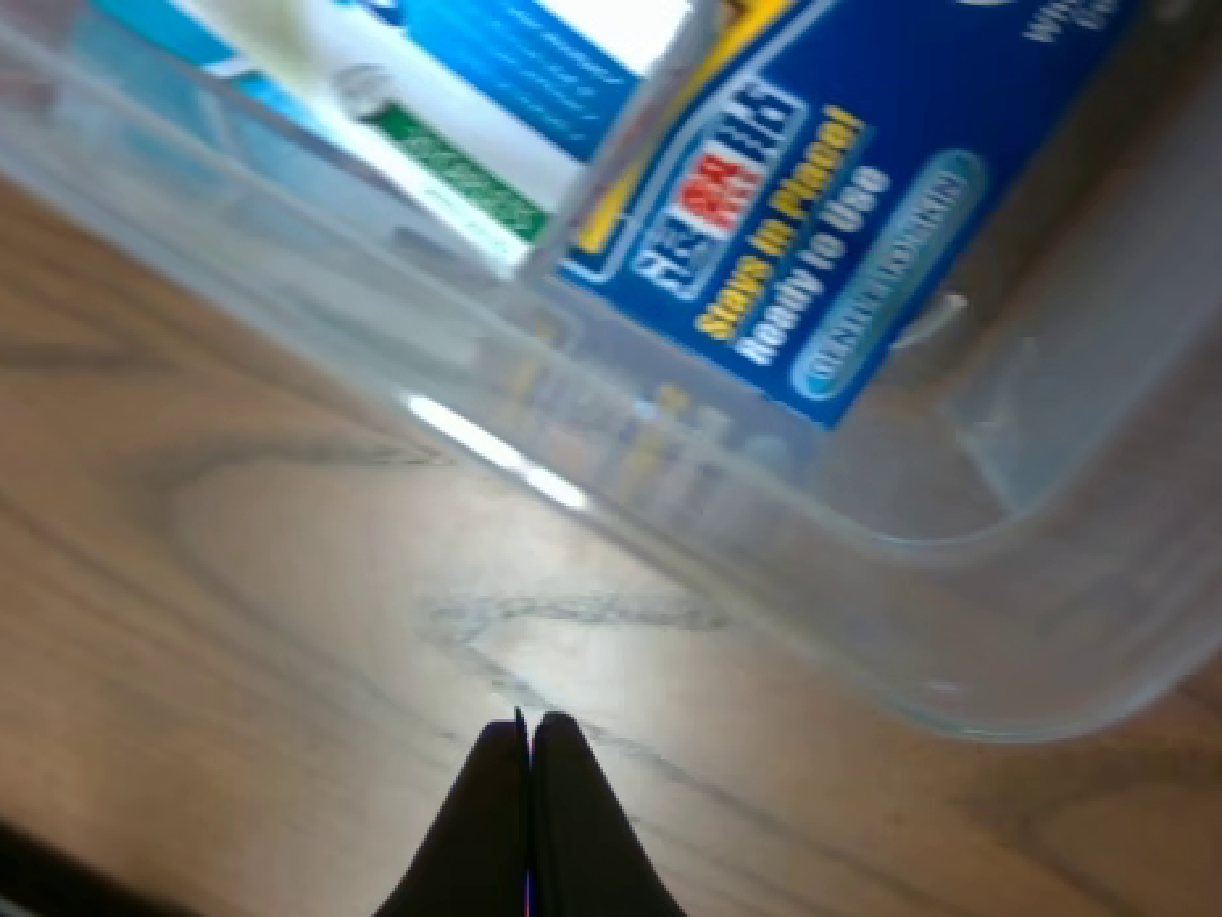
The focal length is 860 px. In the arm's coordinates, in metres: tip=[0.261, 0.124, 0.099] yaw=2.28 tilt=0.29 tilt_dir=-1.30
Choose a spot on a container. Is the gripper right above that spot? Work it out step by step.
Container: at (1094, 475)
Going straight down, the gripper lands at: (656, 479)
Offset right in the picture ~ 0.089 m
Offset up in the picture ~ 0.010 m
Picture right, in the arm's axes = (cos(yaw), sin(yaw)) = (cos(2.28), sin(2.28)) = (-0.651, 0.759)
Picture up, in the arm's axes = (-sin(yaw), cos(yaw)) = (-0.759, -0.651)
Move = offset right * picture right + offset up * picture up = 0.089 * (-0.651, 0.759) + 0.010 * (-0.759, -0.651) = (-0.066, 0.061) m
Target = tip + move = (0.261, 0.124) + (-0.066, 0.061) = (0.195, 0.185) m
Length of the move = sqrt((-0.066)**2 + 0.061**2) = 0.090 m
Lined up (within 0.02 m)? 0.090 >= 0.02, so no
